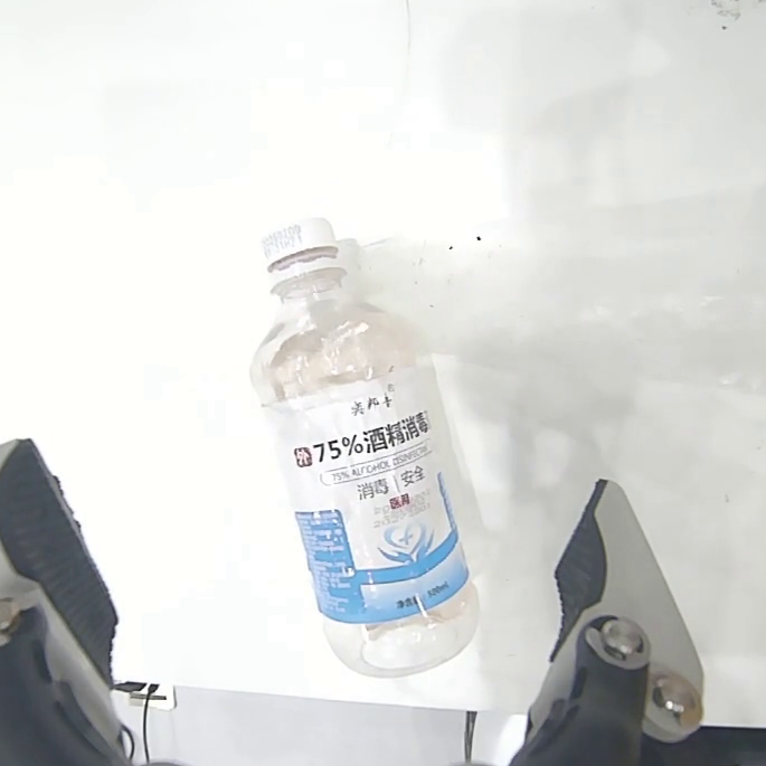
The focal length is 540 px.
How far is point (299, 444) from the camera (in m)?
0.192
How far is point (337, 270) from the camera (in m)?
0.197
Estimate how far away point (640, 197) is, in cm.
20.9
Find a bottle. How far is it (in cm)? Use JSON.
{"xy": [347, 386], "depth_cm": 18.4}
